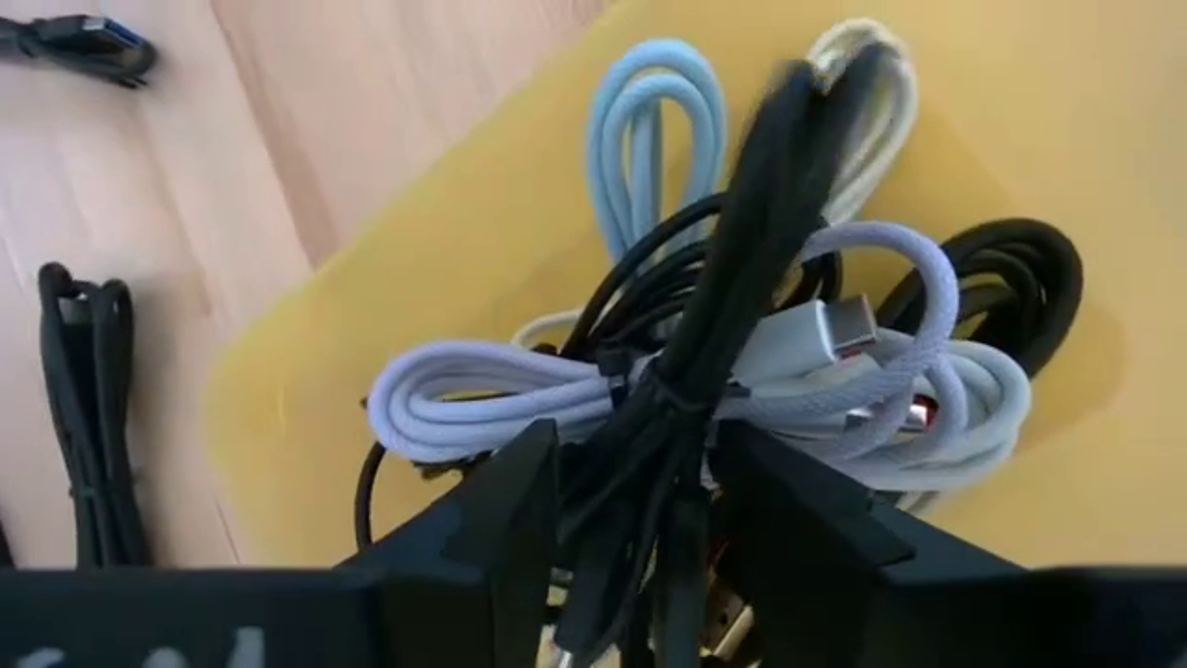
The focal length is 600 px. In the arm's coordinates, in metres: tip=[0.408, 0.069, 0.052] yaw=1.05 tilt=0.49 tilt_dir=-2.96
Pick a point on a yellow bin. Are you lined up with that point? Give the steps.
Yellow bin: pixel (1039, 151)
Spot straight below the gripper: (645, 440)
Gap right in the image ≈ 0.080 m
Gap up in the image ≈ 0.062 m
Image right, in the arm's axes = (cos(yaw), sin(yaw)) = (cos(1.05), sin(1.05)) = (0.498, 0.867)
Image up, in the arm's axes = (-sin(yaw), cos(yaw)) = (-0.867, 0.498)
Move = gap right · image right + gap up · image up = 0.080 · (0.498, 0.867) + 0.062 · (-0.867, 0.498) = (-0.014, 0.100) m
Goal = tip + move = (0.408, 0.069) + (-0.014, 0.100) = (0.394, 0.169) m
Distance to move = √((-0.014)² + 0.100²) = 0.101 m
Lined up (within 0.02 m)? 0.101 ≥ 0.02, so no
